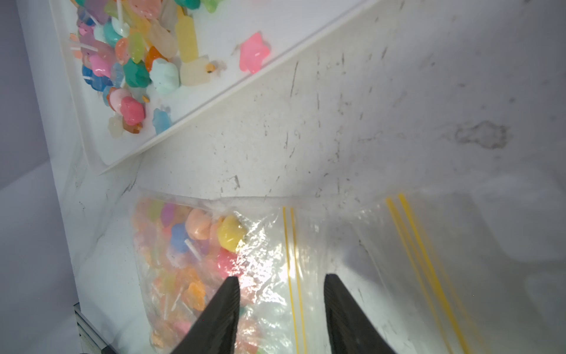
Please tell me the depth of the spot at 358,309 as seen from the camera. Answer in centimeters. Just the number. 7.2
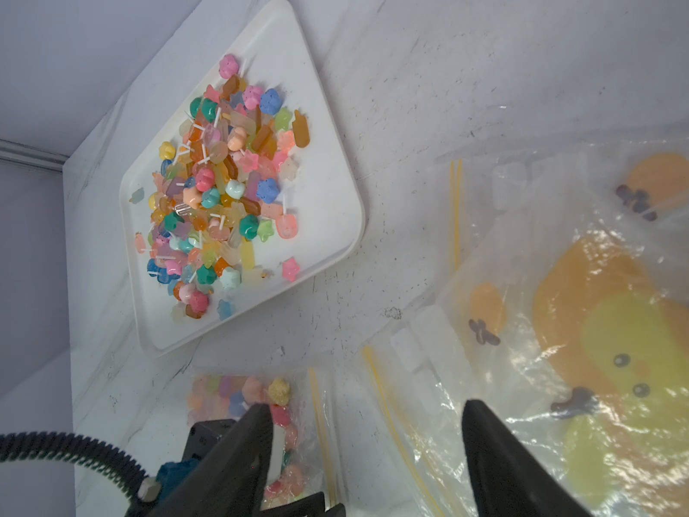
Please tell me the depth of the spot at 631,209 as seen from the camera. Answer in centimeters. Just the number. 15.4
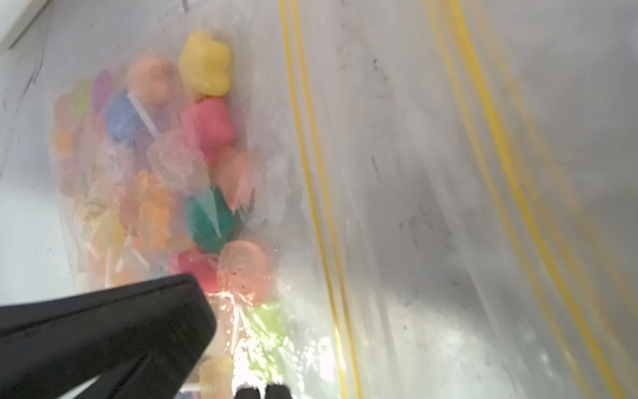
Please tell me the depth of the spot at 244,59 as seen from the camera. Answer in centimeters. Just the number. 14.3
